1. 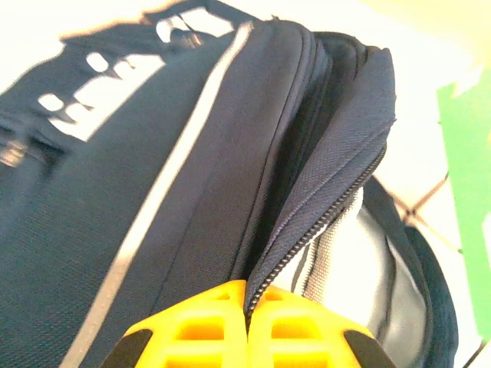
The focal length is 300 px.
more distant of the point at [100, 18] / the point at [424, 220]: the point at [100, 18]
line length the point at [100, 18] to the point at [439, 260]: 480 millimeters
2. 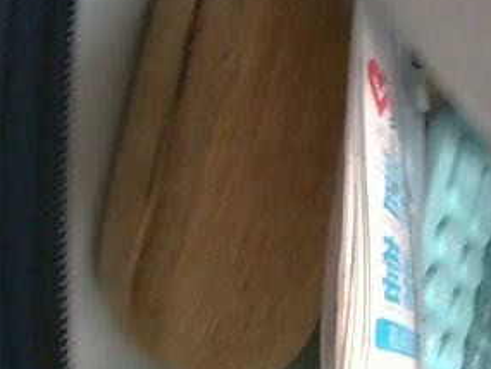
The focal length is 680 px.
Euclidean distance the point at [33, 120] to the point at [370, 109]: 51 millimeters
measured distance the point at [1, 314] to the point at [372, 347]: 57 millimeters
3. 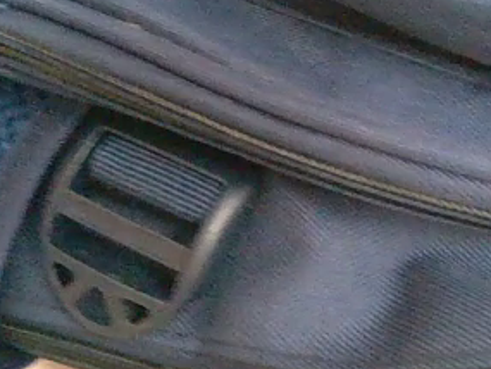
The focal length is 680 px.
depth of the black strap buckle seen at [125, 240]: 114 millimeters
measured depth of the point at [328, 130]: 100 millimeters
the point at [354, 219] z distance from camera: 109 millimeters
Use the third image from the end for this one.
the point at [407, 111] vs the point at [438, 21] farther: the point at [438, 21]
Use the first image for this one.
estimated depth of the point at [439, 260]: 257 millimeters
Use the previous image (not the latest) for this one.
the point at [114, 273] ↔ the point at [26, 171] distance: 40 millimeters
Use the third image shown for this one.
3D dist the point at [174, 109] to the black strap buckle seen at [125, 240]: 24 millimeters
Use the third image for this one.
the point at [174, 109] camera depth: 106 millimeters
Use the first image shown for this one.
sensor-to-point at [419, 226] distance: 272 millimeters
